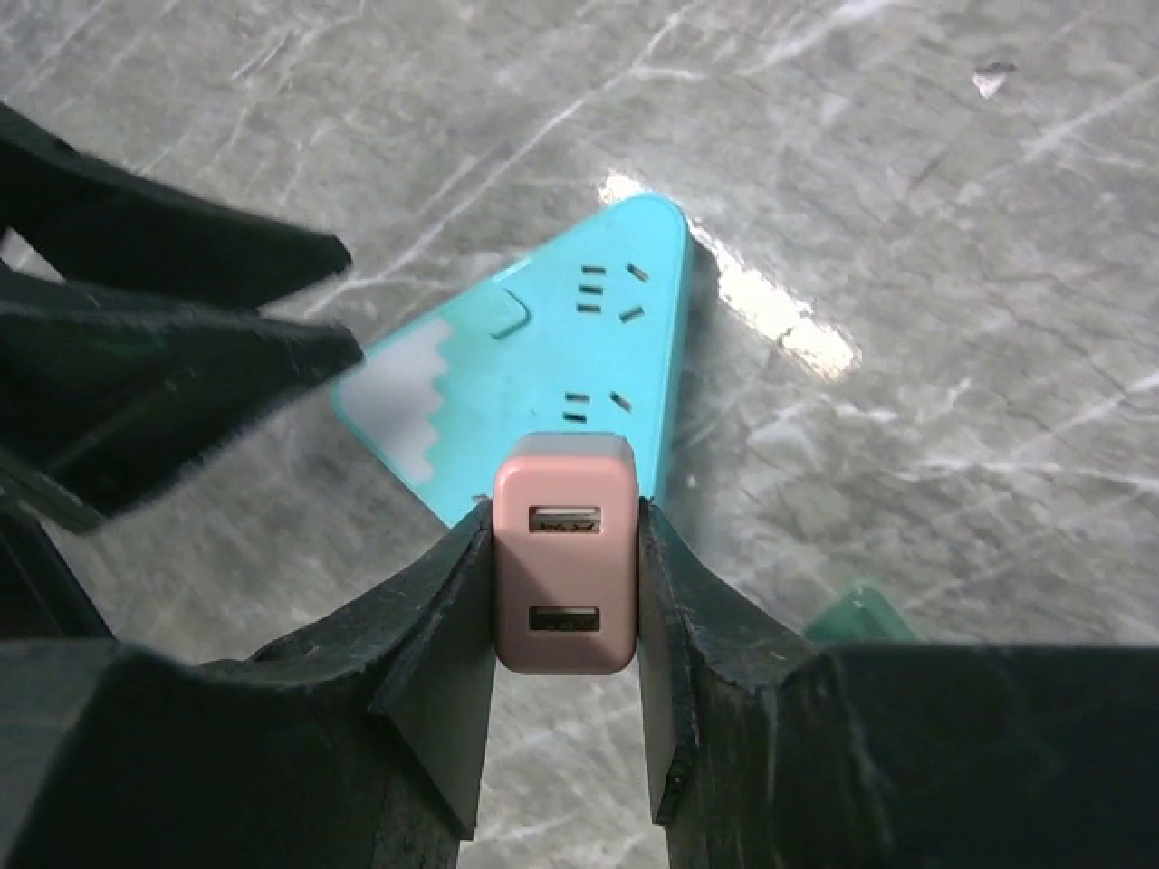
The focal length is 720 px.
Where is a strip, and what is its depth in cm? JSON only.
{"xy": [545, 362], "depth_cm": 23.4}
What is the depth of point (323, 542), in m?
0.31
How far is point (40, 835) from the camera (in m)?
0.03
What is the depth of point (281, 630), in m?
0.31
